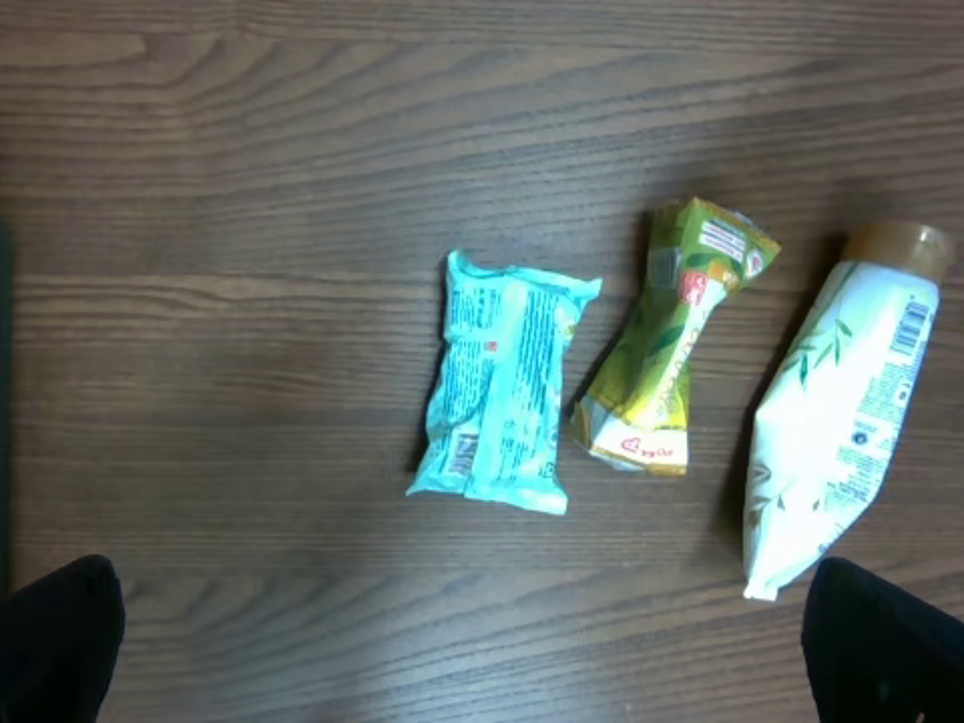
**Question:** Looking down the gripper's axis, how far ahead of the tips is the white tube in mm?
**Answer:** 218mm

**Question:** Is the separation between the green packet at <711, 252> and the tool tip below 530mm?
**Answer:** yes

**Question:** What is the lateral distance, with direction, from the gripper tips to the barcode at <916, 310> in mm?
**Answer:** 231mm to the right

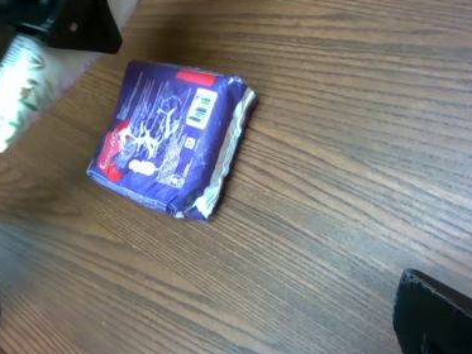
**Question:** Looking down the gripper's axis, how far ahead of the tips is the purple packet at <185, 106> in mm?
**Answer:** 264mm

**Question:** What is the lateral distance, with direction, from the gripper tips to the purple packet in mm?
**Answer:** 9mm to the left

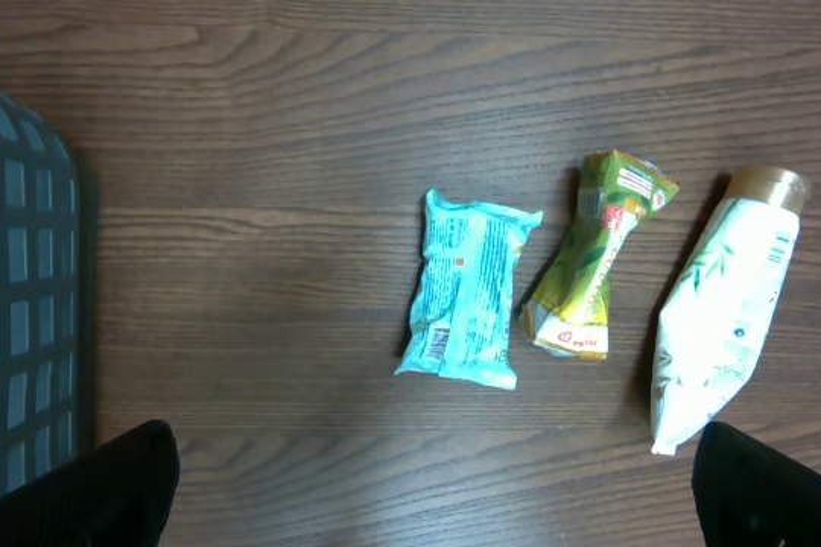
**Question:** Looking down the gripper's axis, how far ahead of the tips is the barcode at <441, 333> in mm?
**Answer:** 209mm

**Question:** What is the lateral distance, with direction, from the gripper tips to the teal packet at <478, 233> in mm?
**Answer:** 34mm to the right

